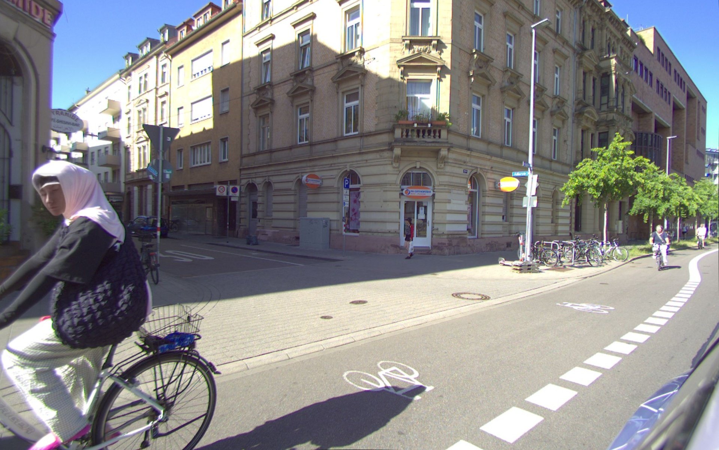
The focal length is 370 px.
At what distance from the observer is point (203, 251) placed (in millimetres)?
16497

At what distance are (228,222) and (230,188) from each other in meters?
1.92

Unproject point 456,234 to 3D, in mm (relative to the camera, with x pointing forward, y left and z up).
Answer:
(16540, -4514, -593)

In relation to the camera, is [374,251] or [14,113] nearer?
[14,113]

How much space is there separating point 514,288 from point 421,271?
3.06m

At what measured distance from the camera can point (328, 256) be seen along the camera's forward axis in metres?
15.4

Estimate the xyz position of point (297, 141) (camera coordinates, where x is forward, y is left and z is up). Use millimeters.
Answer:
(20530, 3158, 4192)

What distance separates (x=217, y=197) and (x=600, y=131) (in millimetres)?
27981

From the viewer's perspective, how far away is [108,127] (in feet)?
125

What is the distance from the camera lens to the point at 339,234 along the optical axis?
18099 mm

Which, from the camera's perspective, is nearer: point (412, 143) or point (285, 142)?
point (412, 143)

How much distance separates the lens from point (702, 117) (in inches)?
2219

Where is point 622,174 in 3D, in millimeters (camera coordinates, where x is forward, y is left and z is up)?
(18768, -13512, 2226)

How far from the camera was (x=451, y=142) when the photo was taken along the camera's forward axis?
1520 centimetres

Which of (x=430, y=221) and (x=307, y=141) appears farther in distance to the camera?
(x=307, y=141)

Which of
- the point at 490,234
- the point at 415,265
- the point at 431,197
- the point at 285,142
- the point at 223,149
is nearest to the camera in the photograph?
the point at 415,265

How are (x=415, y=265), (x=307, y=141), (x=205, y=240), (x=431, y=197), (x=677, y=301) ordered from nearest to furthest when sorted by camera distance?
(x=677, y=301)
(x=415, y=265)
(x=431, y=197)
(x=307, y=141)
(x=205, y=240)

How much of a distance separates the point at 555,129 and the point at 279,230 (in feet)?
58.3

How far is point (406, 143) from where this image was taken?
49.9ft

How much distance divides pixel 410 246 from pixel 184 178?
21.9 metres

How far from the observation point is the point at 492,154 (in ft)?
58.9

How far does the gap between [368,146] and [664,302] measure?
38.9 ft

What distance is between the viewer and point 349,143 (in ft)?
58.1
